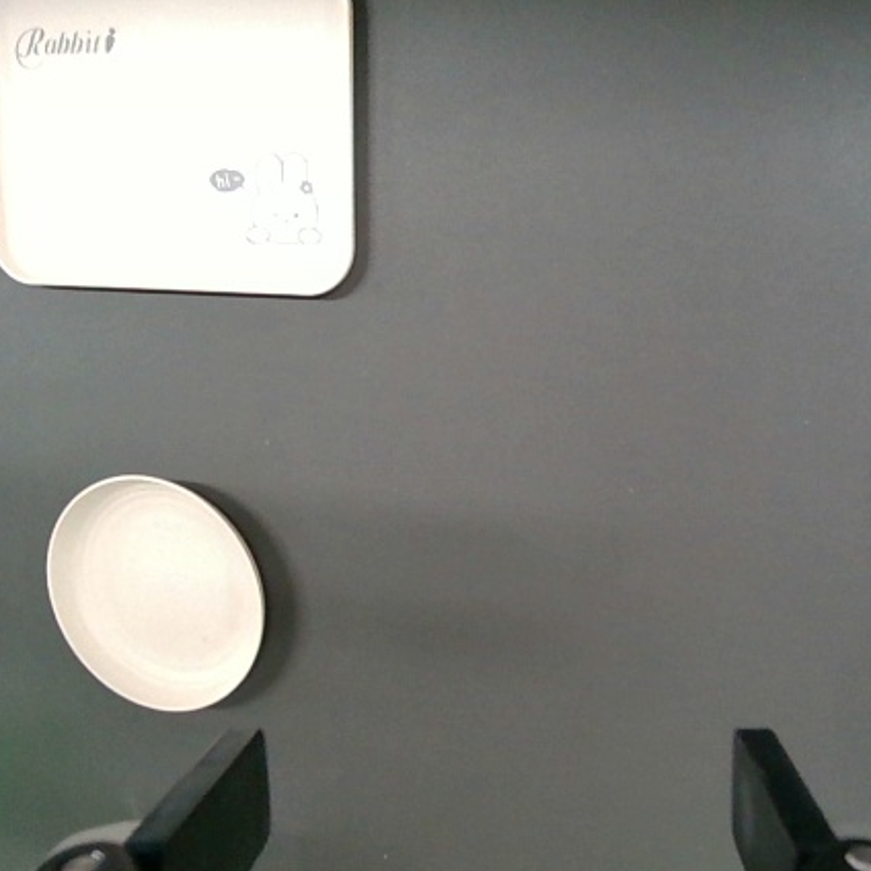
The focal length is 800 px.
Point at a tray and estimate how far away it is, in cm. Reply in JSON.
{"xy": [165, 124], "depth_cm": 57.4}
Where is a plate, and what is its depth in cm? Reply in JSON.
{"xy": [155, 588], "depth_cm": 65.5}
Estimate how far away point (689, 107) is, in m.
0.50
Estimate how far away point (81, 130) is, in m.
0.59
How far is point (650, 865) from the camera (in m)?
0.61
